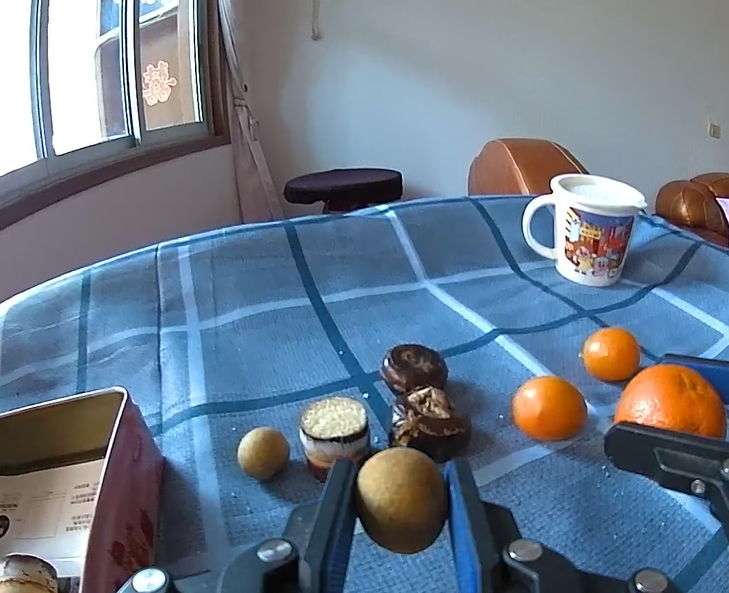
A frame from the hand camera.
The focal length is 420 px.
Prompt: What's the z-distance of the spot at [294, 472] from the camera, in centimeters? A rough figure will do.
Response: 19 centimeters.

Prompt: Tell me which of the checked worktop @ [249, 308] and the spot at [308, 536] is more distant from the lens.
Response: The checked worktop @ [249, 308].

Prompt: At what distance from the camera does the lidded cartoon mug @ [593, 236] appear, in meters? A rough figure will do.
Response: 0.35 meters.

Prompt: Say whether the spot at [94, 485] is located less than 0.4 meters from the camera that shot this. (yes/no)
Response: Yes.

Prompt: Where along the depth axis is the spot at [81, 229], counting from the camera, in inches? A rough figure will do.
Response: 47 inches.

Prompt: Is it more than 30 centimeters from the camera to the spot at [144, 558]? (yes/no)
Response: No.

